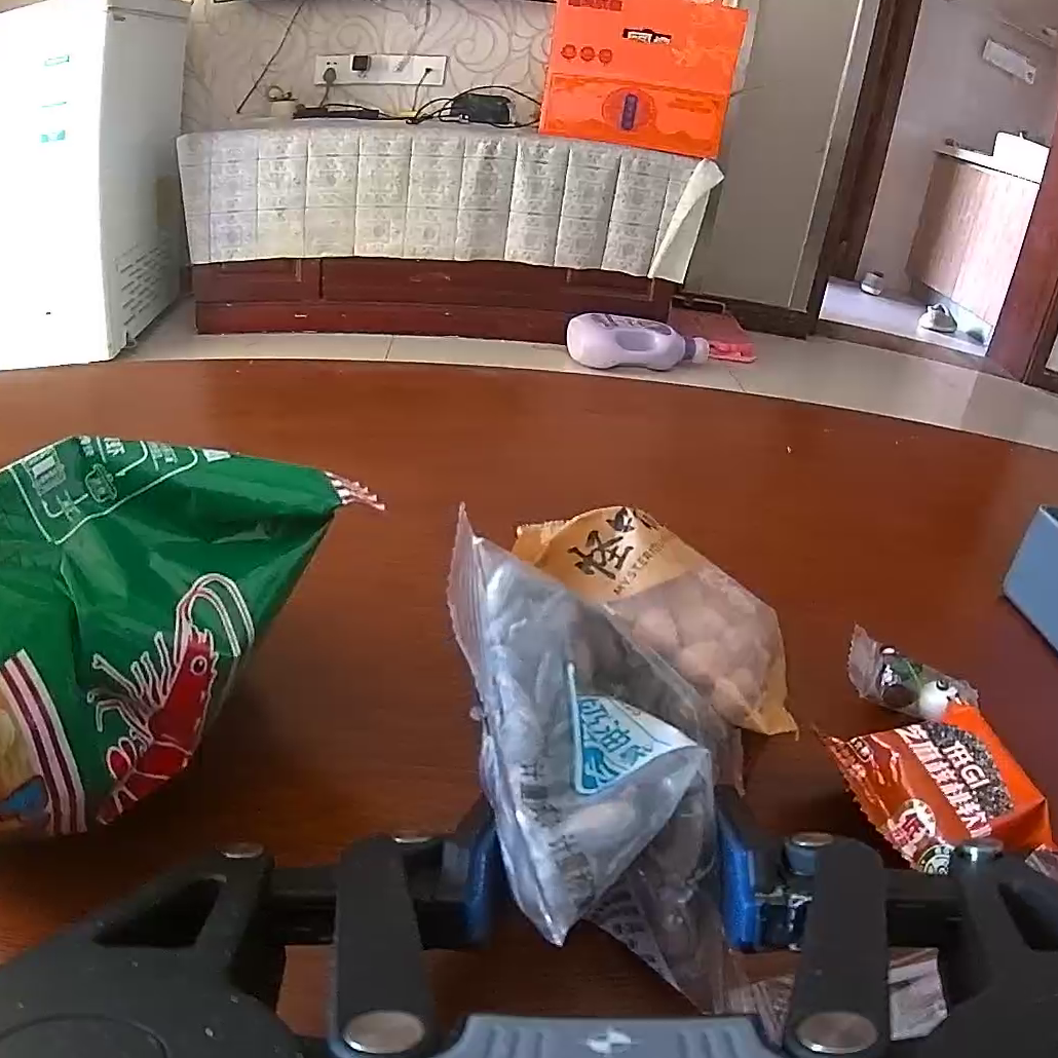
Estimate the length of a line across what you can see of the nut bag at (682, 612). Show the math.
True size ≈ 6.8 cm
Edge pixels: (566, 522), (785, 693)
Size in pixels = sqrt((785 - 566)^2 + (693 - 522)^2) = 278 px
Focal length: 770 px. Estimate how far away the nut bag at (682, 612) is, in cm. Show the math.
Distance from the camera = focal length * true size / size in pixels = 770 * 6.8 / 278 = 18.8 cm
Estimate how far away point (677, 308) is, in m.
1.941
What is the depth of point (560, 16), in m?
1.234
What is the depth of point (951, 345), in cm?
264.0
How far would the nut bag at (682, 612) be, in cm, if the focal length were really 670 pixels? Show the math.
Distance from the camera = focal length * true size / size in pixels = 670 * 6.8 / 278 = 16.4 cm
